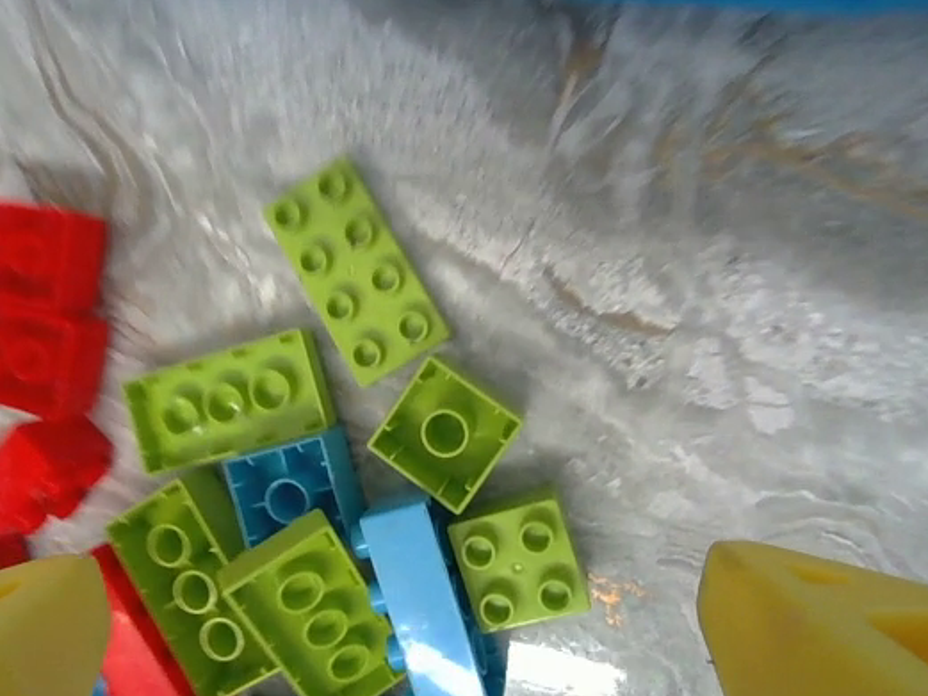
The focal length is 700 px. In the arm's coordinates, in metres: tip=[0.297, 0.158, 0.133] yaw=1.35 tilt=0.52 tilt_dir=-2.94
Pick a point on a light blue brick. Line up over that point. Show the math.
Light blue brick: at (419, 604)
Going straight down, the gripper lands at: (484, 457)
Offset right in the picture ≈ -0.016 m
Offset up in the picture ≈ -0.037 m
Picture right, in the arm's axes = (cos(yaw), sin(yaw)) = (cos(1.35), sin(1.35)) = (0.219, 0.976)
Picture up, in the arm's axes = (-sin(yaw), cos(yaw)) = (-0.976, 0.219)
Move = offset right × picture right + offset up × picture up = -0.016 × (0.219, 0.976) + (-0.037) × (-0.976, 0.219) = (0.033, -0.024) m
Goal = tip + move = (0.297, 0.158) + (0.033, -0.024) = (0.330, 0.134) m
Length of the move = √(0.033² + (-0.024)²) = 0.041 m
Already lined up (within 0.02 m)? 0.041 ≥ 0.02, so no
